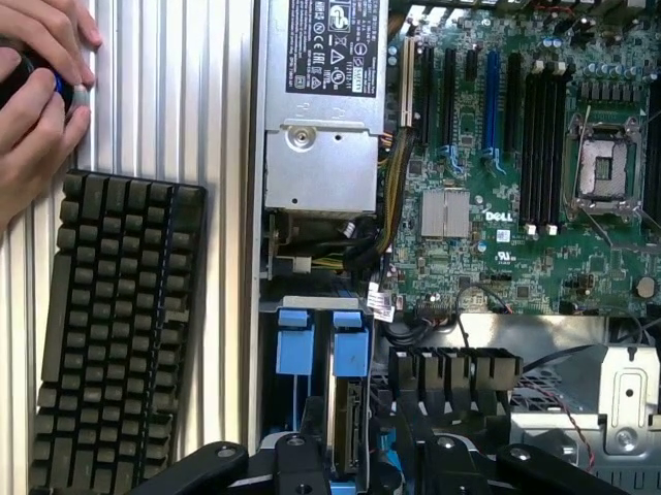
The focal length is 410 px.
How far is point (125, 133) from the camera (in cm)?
38.8
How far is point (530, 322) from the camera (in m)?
0.411
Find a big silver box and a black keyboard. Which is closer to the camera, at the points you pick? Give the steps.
Big silver box: pixel (322, 136), depth ≈ 22.9 cm
Black keyboard: pixel (129, 236), depth ≈ 35.9 cm
Depths: 22.9 < 35.9
Answer: big silver box
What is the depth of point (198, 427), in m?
0.401
